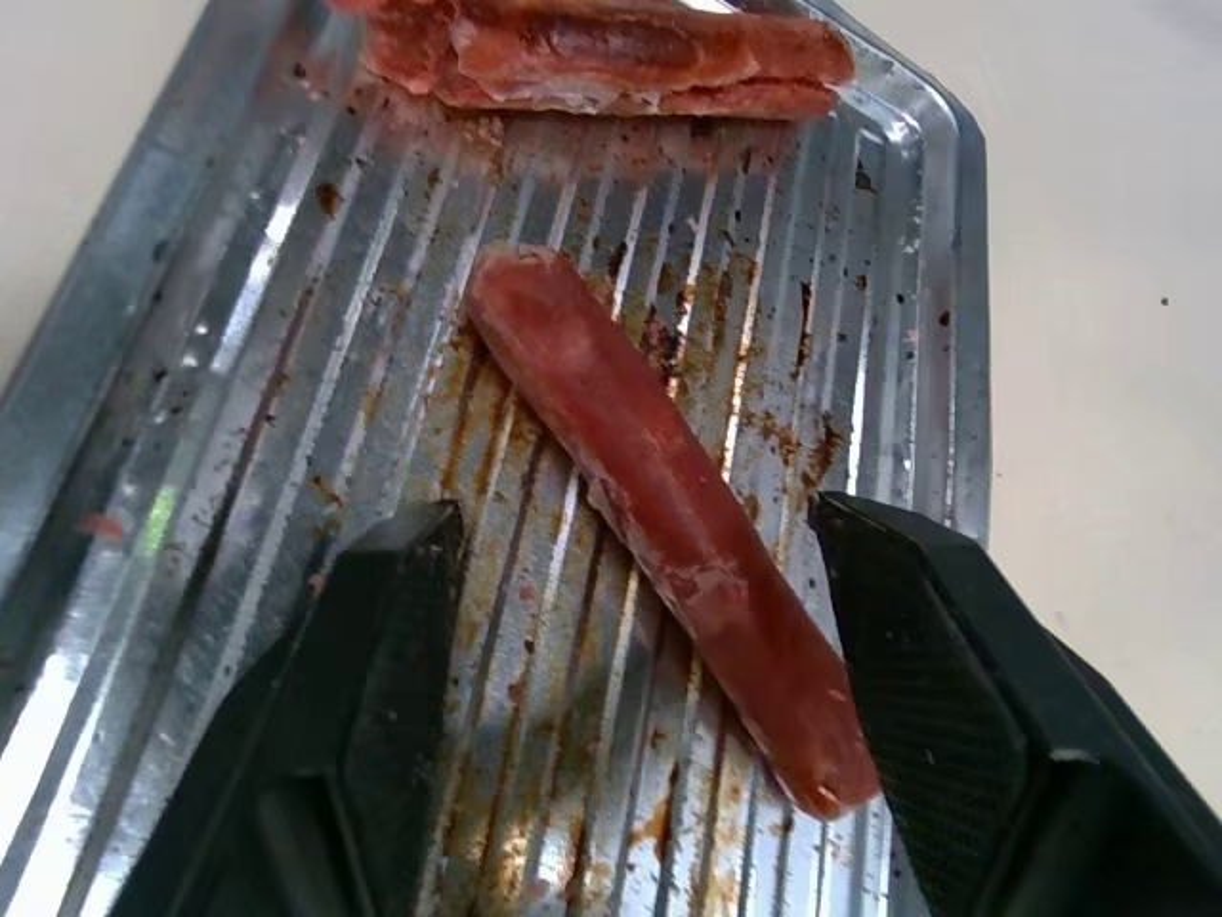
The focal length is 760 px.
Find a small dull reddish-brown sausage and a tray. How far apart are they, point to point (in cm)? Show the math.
Small dull reddish-brown sausage: pixel (554, 339), depth ≈ 11.2 cm
Tray: pixel (252, 371), depth ≈ 9.9 cm
Gap across the image ≈ 4.0 cm
Depth gap = 11.2 - 9.9 = 1.3 cm
Straight-line distance = sqrt(gap across the image^2 + depth gap^2) = sqrt(4.0^2 + 1.3^2) = 4.2 cm
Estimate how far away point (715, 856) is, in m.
0.113
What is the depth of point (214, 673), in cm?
9.0
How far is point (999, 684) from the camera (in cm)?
6.1
